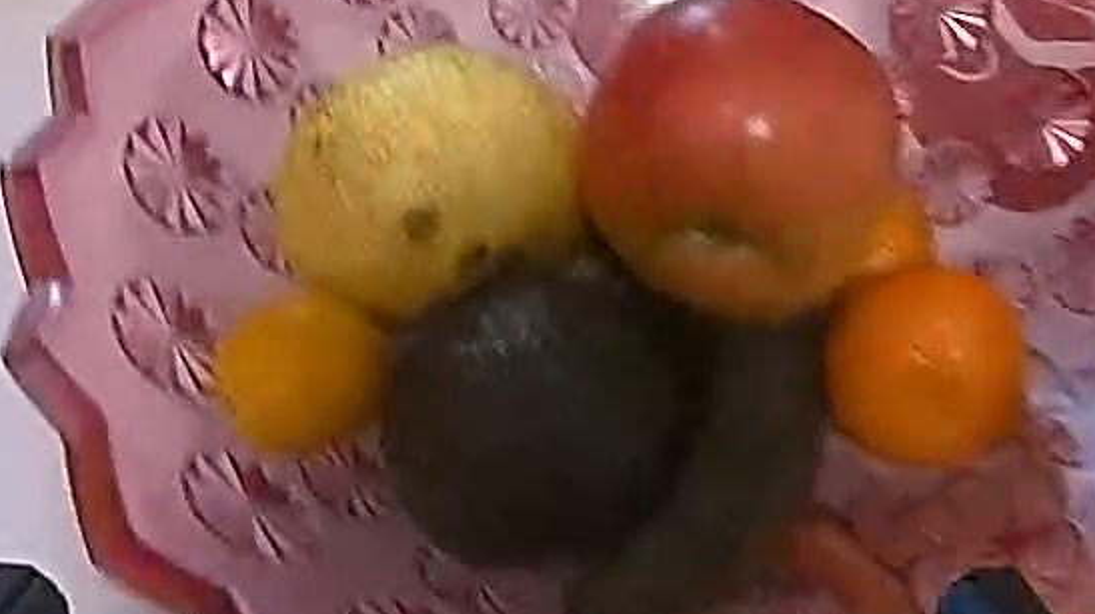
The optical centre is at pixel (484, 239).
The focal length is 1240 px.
Question: Compute the position of the dark avocado relative to the camera in mm. Axis convention: x right, y down, z forward.
Answer: 9, 30, 227

Question: What is the camera-relative position of the red apple, in mm, with the axes x right, y down, z forward?
Answer: 49, -21, 229

Question: where is the yellow pear relative to the camera? answer as x, y, z in mm, using x right, y down, z forward.
Answer: -13, -15, 243

